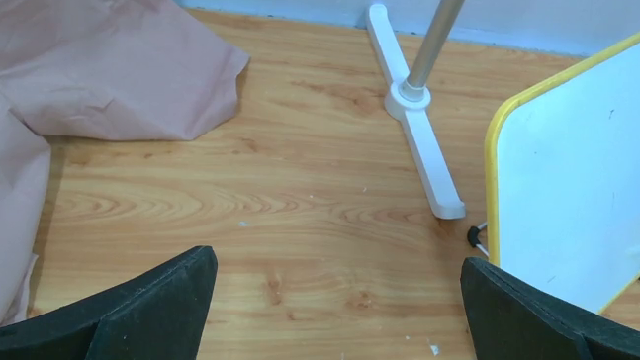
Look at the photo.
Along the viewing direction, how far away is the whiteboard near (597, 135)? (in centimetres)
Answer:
Approximately 31.9 centimetres.
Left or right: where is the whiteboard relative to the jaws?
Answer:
Right.
